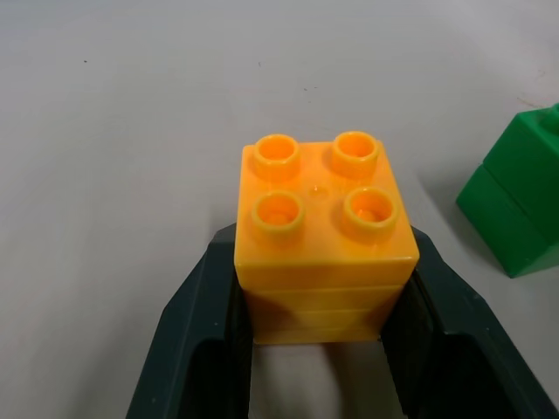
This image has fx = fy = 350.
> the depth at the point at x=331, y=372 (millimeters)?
78 millimetres.
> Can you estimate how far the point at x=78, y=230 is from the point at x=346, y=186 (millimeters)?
83 millimetres.
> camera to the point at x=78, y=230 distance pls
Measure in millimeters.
105 millimetres.
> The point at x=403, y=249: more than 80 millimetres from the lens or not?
No.
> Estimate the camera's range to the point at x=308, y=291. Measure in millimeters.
69 millimetres.
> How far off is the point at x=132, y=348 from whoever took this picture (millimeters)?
83 millimetres.
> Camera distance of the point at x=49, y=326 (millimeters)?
87 millimetres.
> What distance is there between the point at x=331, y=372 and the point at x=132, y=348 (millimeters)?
48 millimetres.
